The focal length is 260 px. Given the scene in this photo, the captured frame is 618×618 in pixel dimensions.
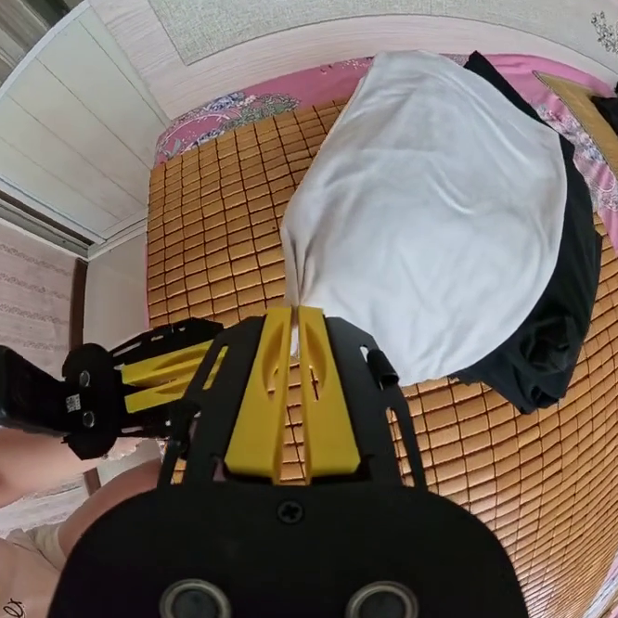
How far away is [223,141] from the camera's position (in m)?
0.458

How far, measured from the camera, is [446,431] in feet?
1.055

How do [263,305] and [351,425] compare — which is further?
[263,305]

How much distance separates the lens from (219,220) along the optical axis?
429mm

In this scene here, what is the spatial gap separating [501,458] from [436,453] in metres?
0.115

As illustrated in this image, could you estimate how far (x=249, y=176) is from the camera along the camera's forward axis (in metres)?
0.430

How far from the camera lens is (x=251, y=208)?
1.376ft

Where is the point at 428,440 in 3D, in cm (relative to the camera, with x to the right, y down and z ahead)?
(17.3, 18.7, 32.5)

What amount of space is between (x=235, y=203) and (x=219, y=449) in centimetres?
44.4

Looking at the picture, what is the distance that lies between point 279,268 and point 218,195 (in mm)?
198

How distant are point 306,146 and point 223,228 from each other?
0.213 metres

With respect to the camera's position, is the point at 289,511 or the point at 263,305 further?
the point at 263,305

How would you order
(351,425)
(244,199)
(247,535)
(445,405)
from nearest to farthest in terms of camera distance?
(247,535)
(351,425)
(445,405)
(244,199)

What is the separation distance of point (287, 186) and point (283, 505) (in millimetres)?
444

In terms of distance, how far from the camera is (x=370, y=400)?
7.5 cm

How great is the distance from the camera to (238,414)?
0.069 m

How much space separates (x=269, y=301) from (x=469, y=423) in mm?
351

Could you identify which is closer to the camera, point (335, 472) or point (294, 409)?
point (335, 472)

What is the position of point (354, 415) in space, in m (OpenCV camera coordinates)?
(0.013, 0.031, 0.071)

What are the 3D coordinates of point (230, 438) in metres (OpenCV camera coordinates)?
(-0.021, 0.035, 0.063)

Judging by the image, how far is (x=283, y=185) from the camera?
0.413 metres

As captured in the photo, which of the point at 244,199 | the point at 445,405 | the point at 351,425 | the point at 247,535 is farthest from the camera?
the point at 244,199

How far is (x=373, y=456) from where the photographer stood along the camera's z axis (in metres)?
0.061
